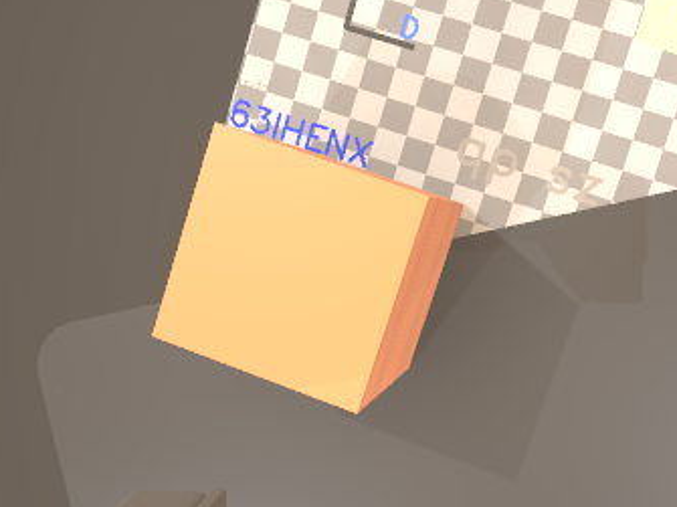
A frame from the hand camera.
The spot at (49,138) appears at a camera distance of 1.093 meters.
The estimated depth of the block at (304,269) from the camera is 0.165 meters.
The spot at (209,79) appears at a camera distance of 1.013 meters.
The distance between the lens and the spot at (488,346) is 0.203 meters.
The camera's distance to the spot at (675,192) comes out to 0.184 meters.
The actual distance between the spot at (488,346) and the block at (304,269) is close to 0.069 meters.
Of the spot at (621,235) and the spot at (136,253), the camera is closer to the spot at (621,235).
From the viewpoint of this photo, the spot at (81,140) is 1.077 meters away.
